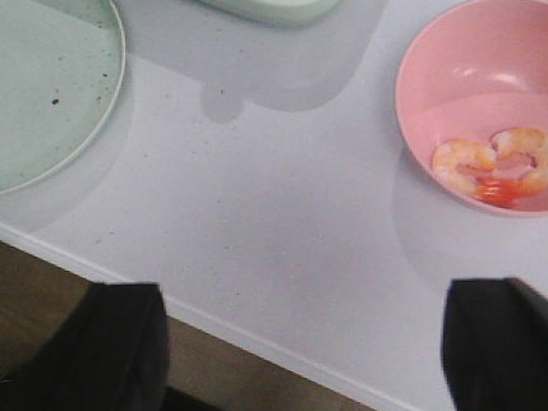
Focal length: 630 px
Kindly provide the distance between the shrimp located at (498, 164) and pixel (519, 152).

Roughly 1.5 cm.

what depth is the shrimp located at (498, 164) at

Roughly 38.1 cm.

Which is farther away in this picture, pixel (288, 194) or pixel (188, 363)?

Pixel (188, 363).

Estimate depth: the pink bowl located at (519, 101).

Roughly 39.3 cm.

distance from camera to pixel (289, 195)?

Roughly 39.8 cm.

How far away from the viewer does pixel (298, 303) sit?

Roughly 38.0 cm.

